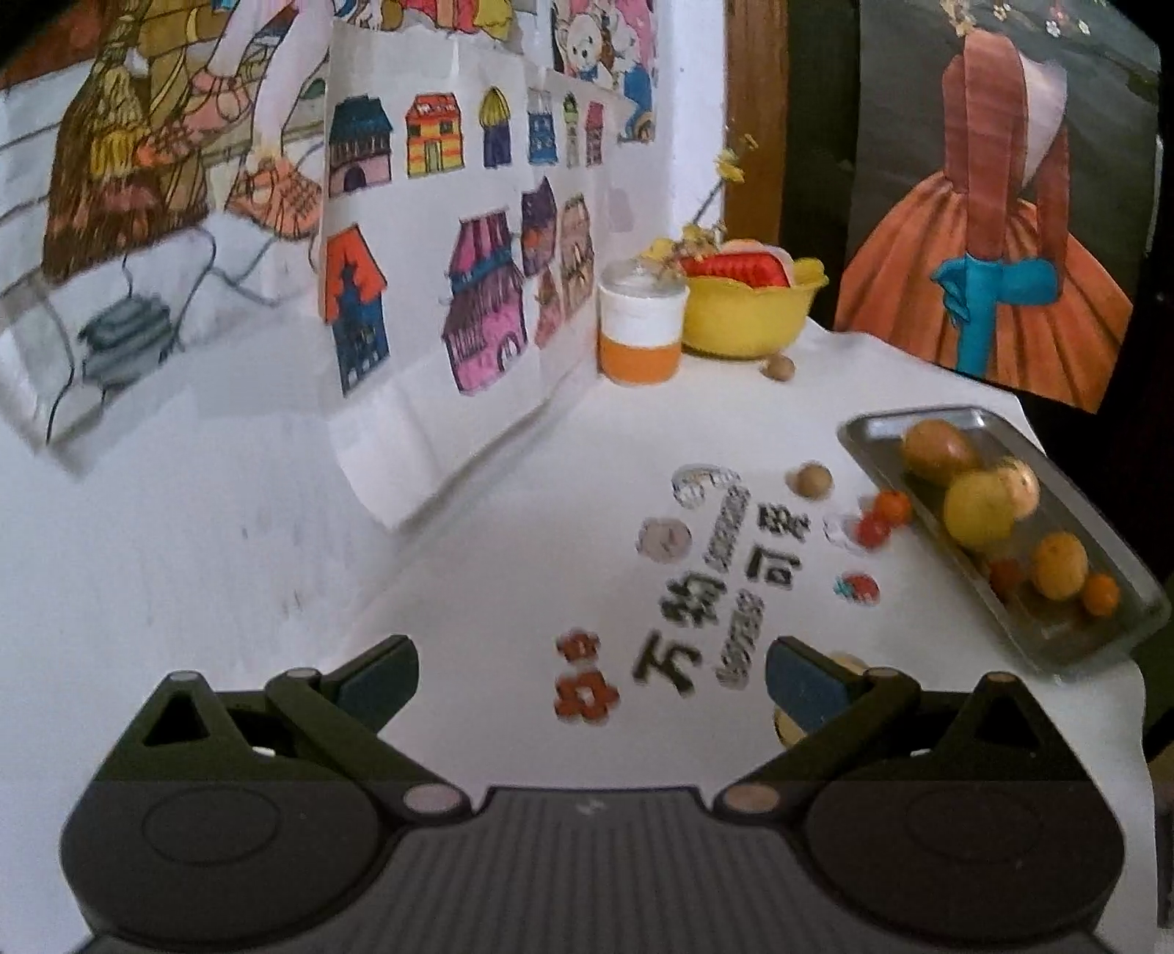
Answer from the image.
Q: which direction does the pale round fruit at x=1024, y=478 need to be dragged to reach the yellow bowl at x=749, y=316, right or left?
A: left
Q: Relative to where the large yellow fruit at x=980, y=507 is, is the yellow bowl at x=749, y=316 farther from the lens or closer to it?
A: farther
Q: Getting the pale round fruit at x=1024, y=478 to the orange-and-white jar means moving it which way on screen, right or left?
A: left
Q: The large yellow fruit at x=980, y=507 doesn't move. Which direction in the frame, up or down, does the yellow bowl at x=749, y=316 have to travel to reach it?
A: down
